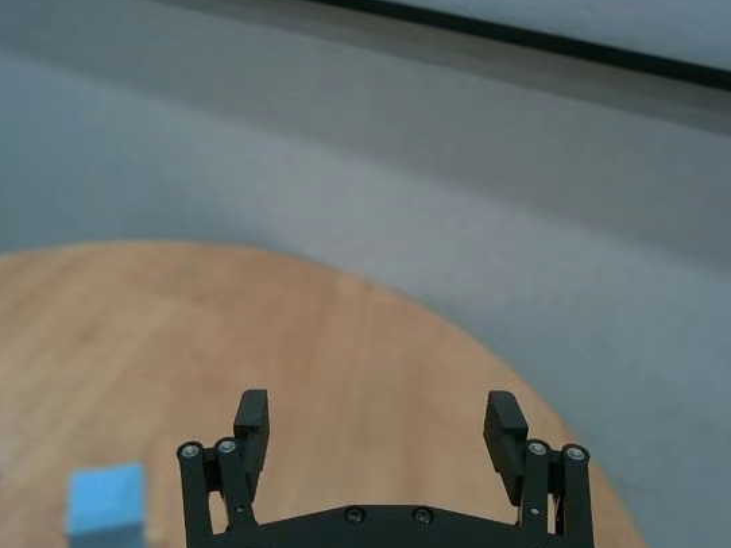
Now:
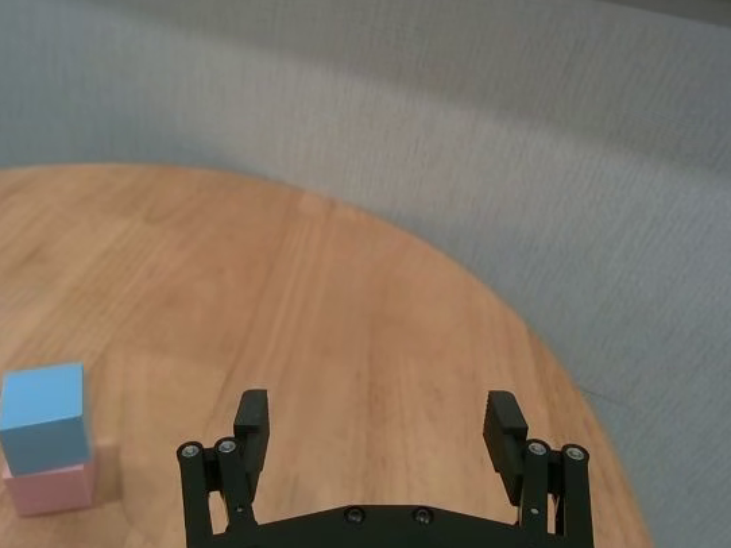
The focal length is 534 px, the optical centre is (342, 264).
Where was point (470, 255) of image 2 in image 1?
[502, 341]
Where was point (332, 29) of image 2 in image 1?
[374, 126]
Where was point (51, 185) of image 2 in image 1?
[104, 263]
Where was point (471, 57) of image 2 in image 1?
[506, 157]
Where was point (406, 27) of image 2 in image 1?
[445, 128]
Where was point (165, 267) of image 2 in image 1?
[210, 351]
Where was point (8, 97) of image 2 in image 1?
[65, 172]
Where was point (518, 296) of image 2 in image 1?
[550, 382]
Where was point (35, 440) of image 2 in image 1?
[100, 542]
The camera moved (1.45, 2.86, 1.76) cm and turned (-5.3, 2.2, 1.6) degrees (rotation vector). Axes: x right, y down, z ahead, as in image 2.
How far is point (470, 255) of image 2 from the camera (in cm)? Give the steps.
In image 1: (502, 341)
Lens distortion: small
Corrected for the turn = (502, 341) rotated by (5.3, -2.2, -1.6) degrees = (480, 286)
Parallax in y = 286 - 255 = 31 px
Pixels from centre = 286 - 264 = 22 px
Depth = (focal length · move down - pixels from centre · move ahead) / parallax = (534 · 2.86 - 22 · 1.76) / 31 = (1527.24 - 38.72) / 31 = 1488.52 / 31 = 48.0 cm
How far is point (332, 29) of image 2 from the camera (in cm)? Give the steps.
In image 1: (374, 126)
Lens distortion: small
Corrected for the turn = (374, 126) rotated by (5.3, -2.2, -1.6) degrees = (349, 72)
Parallax in y = 72 - 29 = 43 px
Pixels from centre = 72 - 264 = -192 px
Depth = (focal length · move down - pixels from centre · move ahead) / parallax = (534 · 2.86 - (-192) · 1.76) / 43 = (1527.24 - (-337.92)) / 43 = 1865.16 / 43 = 43.4 cm
